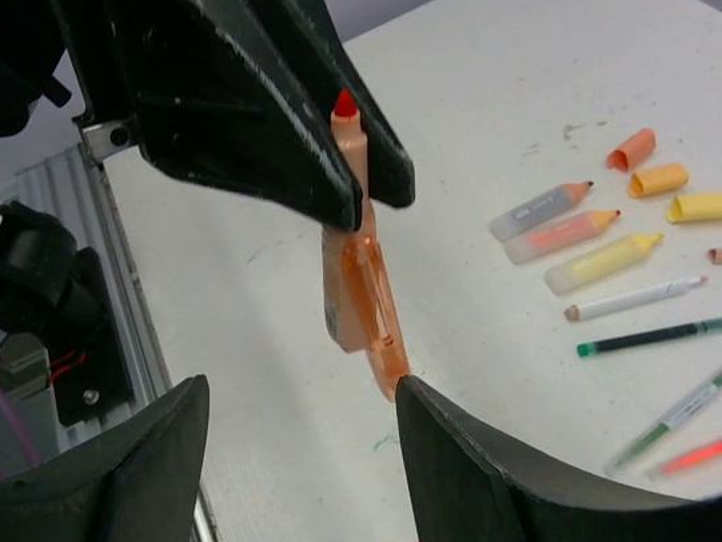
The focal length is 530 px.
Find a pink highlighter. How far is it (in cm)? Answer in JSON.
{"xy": [581, 227], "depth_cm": 45.4}
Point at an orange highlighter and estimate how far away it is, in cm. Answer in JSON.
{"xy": [362, 321], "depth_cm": 14.7}
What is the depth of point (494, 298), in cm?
45.1
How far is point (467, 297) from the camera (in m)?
0.458
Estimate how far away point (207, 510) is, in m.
0.410
